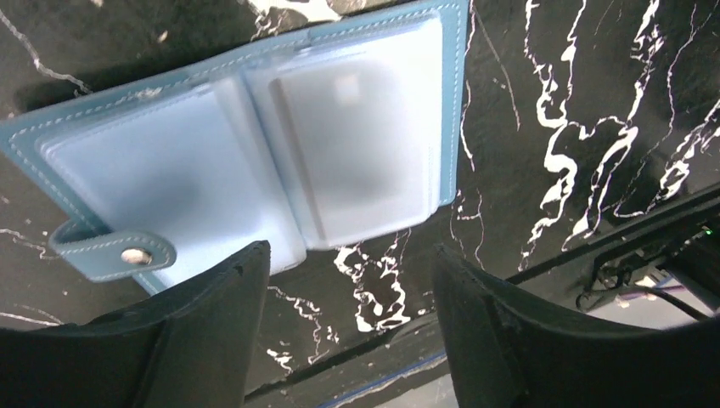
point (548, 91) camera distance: 17.6 centimeters.
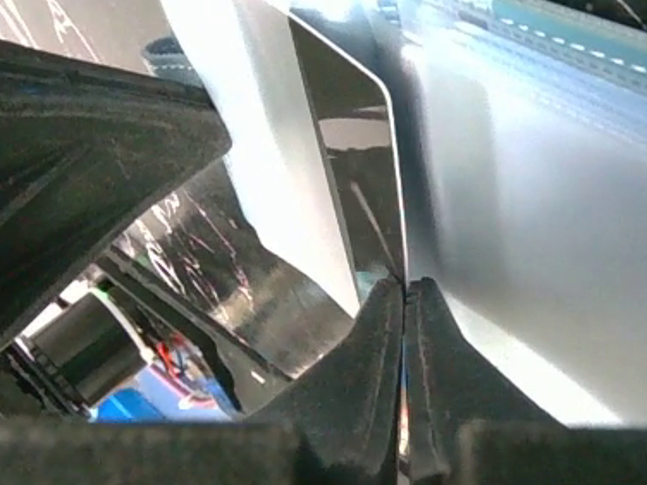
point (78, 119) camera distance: 15.9 centimeters.
